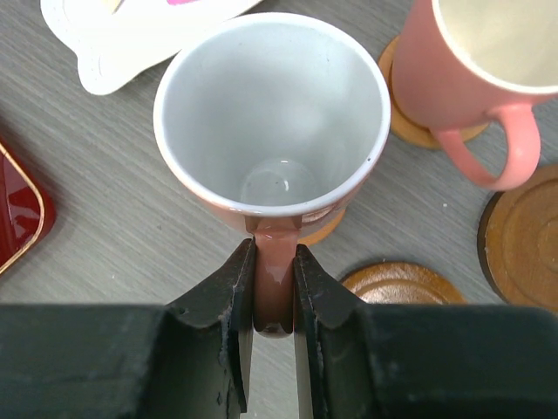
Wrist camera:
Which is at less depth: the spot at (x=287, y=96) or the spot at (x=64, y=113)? the spot at (x=287, y=96)
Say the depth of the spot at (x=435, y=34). about 14 centimeters
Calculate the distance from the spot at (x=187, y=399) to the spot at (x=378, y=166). about 22 centimeters
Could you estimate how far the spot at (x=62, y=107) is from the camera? about 26 centimeters
